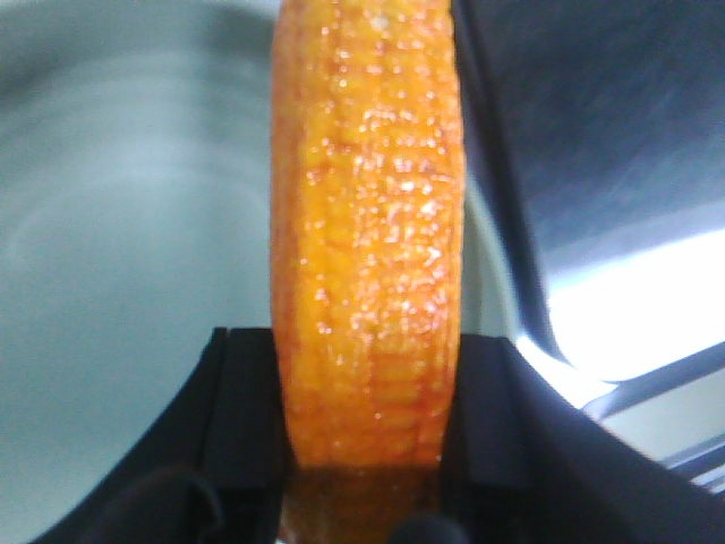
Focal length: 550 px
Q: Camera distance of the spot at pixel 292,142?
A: Looks like 8.5 centimeters.
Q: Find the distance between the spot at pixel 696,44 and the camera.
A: 14.7 centimeters.
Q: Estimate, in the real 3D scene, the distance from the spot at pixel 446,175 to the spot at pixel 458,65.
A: ~6.9 centimeters
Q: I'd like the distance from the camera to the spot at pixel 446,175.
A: Somewhere near 8.7 centimeters.
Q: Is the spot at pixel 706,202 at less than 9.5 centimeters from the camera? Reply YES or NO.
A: NO
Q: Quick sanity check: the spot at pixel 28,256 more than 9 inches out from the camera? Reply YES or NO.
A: NO
